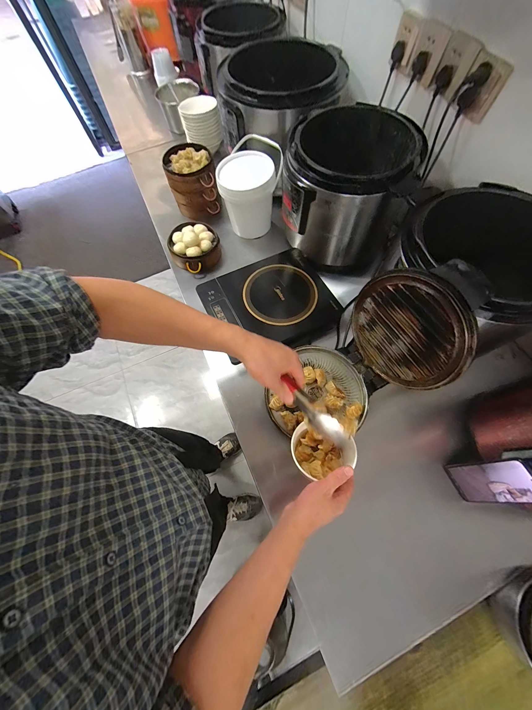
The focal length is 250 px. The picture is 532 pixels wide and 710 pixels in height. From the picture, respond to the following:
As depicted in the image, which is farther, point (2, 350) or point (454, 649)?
point (454, 649)

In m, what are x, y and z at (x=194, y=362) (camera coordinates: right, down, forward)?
(-0.445, 0.045, 1.529)

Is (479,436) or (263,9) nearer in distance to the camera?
(479,436)

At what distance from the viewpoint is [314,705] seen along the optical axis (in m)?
0.481

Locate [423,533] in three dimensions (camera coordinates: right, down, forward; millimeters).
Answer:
(423, 479, 658)

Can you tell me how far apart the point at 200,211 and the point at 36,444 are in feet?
3.048

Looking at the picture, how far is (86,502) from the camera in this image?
233 millimetres

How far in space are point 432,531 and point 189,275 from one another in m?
1.027

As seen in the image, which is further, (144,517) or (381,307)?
(381,307)

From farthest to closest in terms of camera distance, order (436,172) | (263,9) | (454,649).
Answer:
(263,9) > (436,172) > (454,649)

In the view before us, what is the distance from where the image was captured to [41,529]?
19.0 cm

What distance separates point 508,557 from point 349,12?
1604mm

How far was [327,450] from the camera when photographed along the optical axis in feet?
1.610

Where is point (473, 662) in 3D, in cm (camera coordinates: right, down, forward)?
(42.0, 62.1, 49.5)

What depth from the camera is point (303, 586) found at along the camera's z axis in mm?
694

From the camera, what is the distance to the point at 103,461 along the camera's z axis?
0.270 metres

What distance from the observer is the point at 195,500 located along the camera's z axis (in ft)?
1.111

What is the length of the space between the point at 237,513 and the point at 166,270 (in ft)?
5.439

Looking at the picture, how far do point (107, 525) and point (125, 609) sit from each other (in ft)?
0.250

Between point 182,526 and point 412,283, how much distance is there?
520 millimetres

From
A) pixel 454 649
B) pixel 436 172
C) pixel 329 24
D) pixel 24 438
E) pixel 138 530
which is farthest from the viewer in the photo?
pixel 329 24

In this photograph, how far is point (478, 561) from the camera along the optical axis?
22.17 inches

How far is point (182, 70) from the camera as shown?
1.398m
